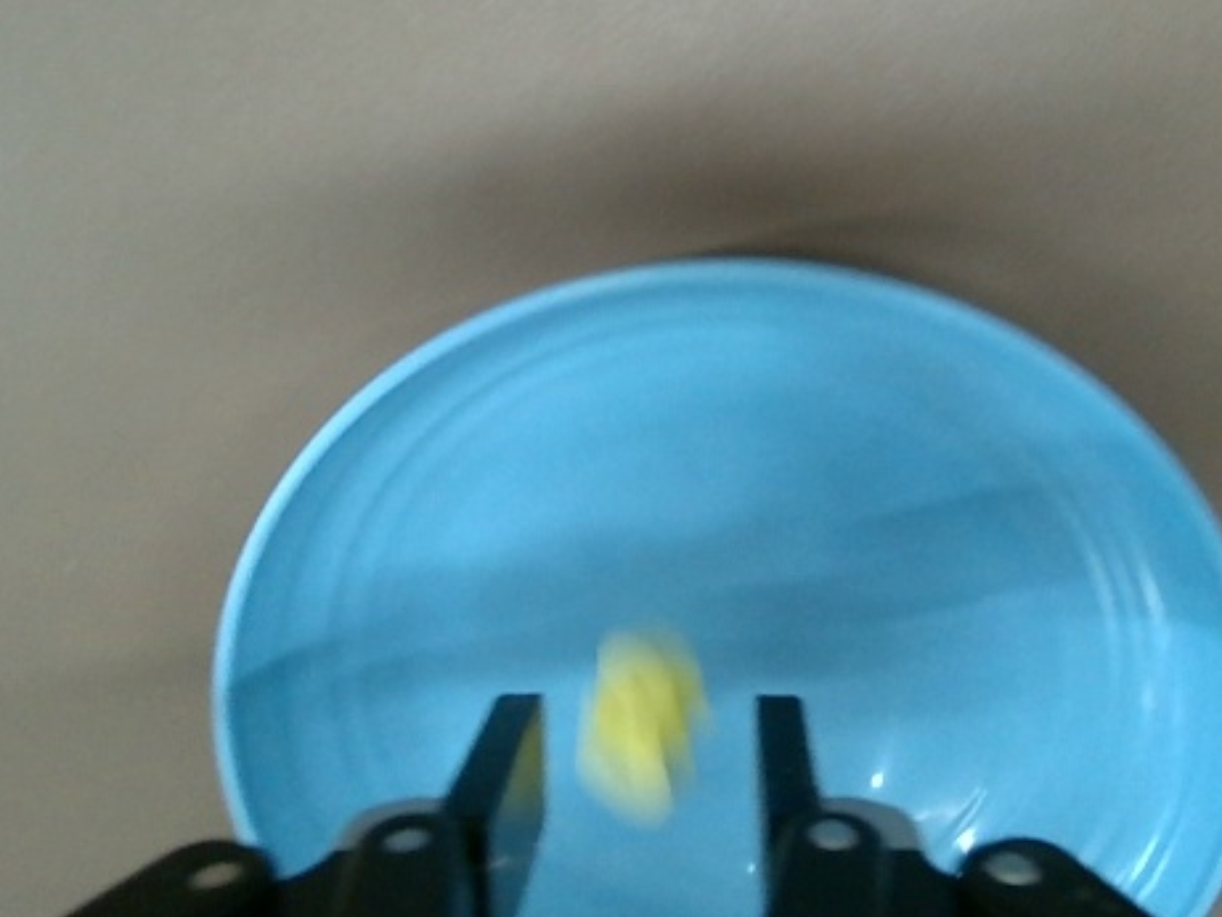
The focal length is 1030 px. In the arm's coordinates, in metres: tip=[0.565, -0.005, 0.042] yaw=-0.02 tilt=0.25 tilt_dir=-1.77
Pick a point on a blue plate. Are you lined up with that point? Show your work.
Blue plate: at (915, 486)
Where the gripper would land: (668, 605)
Offset right in the image: about 0.047 m
Offset up in the image: about 0.027 m
Image right, in the arm's axes = (cos(yaw), sin(yaw)) = (cos(-0.02), sin(-0.02)) = (1.000, -0.020)
Image up, in the arm's axes = (-sin(yaw), cos(yaw)) = (0.020, 1.000)
Move = offset right * image right + offset up * image up = 0.047 * (1.000, -0.020) + 0.027 * (0.020, 1.000) = (0.048, 0.026) m
Target = tip + move = (0.565, -0.005) + (0.048, 0.026) = (0.613, 0.021) m
Length of the move = sqrt(0.048^2 + 0.026^2) = 0.055 m
Lined up (within 0.02 m)? 0.055 >= 0.02, so no
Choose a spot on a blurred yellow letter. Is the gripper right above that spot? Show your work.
Blurred yellow letter: at (645, 724)
Where the gripper would land: (668, 605)
Offset right in the image: about -0.005 m
Offset up in the image: about -0.024 m
Image right, in the arm's axes = (cos(yaw), sin(yaw)) = (cos(-0.02), sin(-0.02)) = (1.000, -0.020)
Image up, in the arm's axes = (-sin(yaw), cos(yaw)) = (0.020, 1.000)
Move = offset right * image right + offset up * image up = -0.005 * (1.000, -0.020) + (-0.024) * (0.020, 1.000) = (-0.005, -0.024) m
Target = tip + move = (0.565, -0.005) + (-0.005, -0.024) = (0.560, -0.029) m
Length of the move = sqrt((-0.005)^2 + (-0.024)^2) = 0.025 m
Lined up (within 0.02 m)? 0.025 >= 0.02, so no
